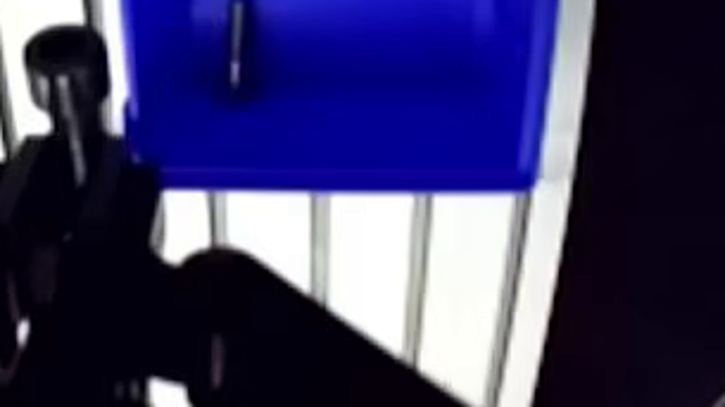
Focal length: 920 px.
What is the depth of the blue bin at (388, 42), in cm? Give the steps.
True size ≈ 16.8 cm
Edge pixels: (127, 42), (552, 42)
Apparent size = 552 - 127 = 425 px
Depth = focal length · true size / apparent size = 920 · 16.8 / 425 = 36.4 cm
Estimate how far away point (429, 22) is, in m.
0.393
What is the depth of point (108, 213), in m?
0.147
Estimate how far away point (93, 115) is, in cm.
16.6
